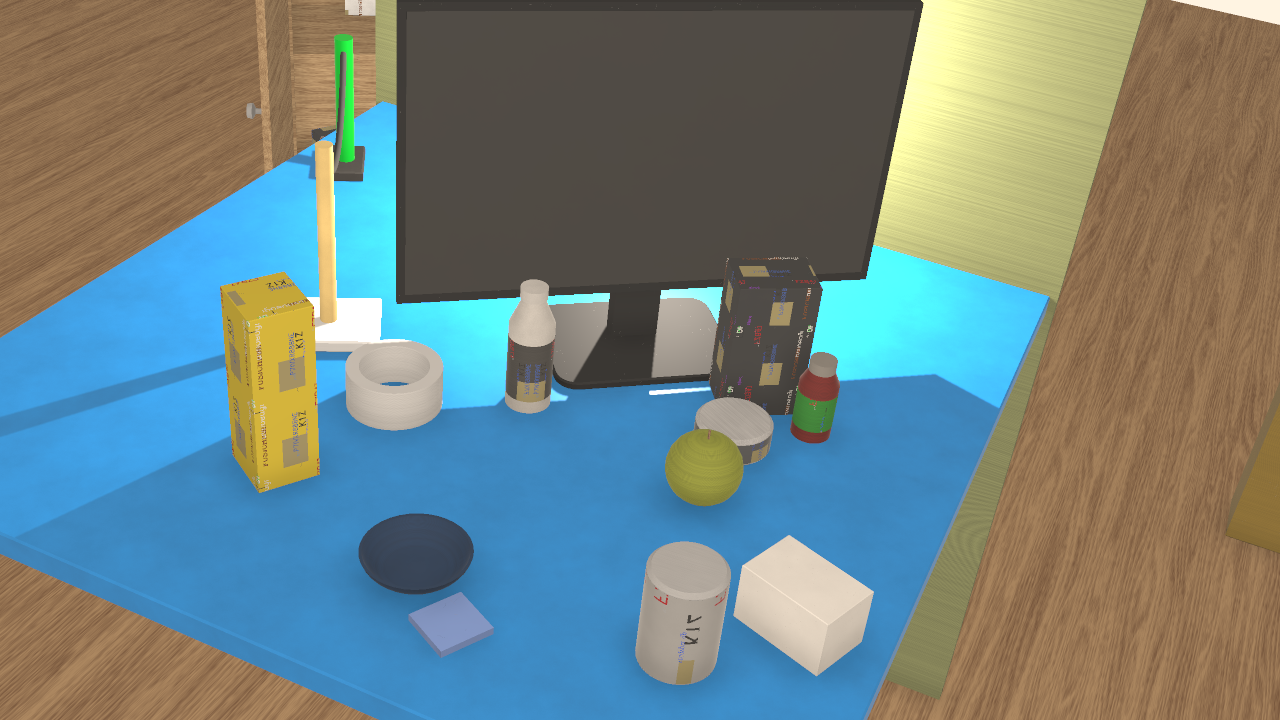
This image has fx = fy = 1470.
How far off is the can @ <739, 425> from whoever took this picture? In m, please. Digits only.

1.6

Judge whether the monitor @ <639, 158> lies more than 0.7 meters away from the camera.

Yes

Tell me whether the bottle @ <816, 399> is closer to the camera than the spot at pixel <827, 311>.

Yes

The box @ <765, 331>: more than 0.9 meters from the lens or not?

Yes

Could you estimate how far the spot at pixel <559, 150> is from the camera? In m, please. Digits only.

1.6

